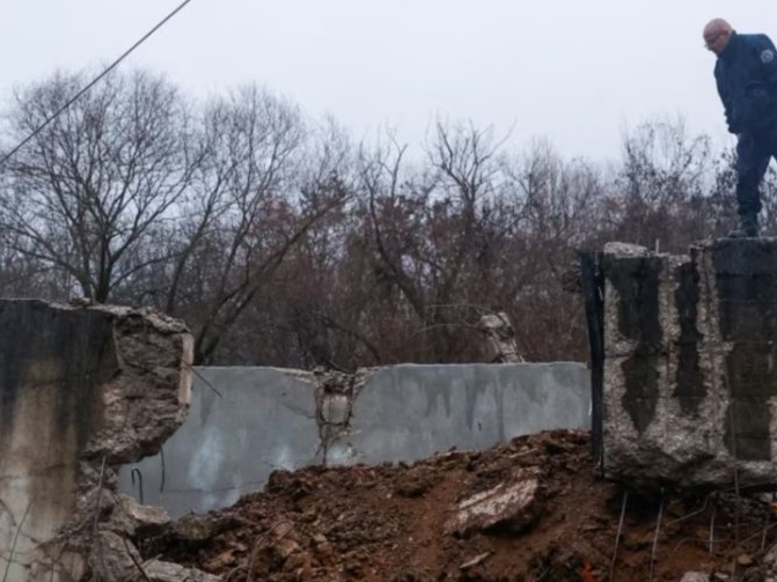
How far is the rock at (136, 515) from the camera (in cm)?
664.1
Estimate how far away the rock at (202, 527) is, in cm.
679.7
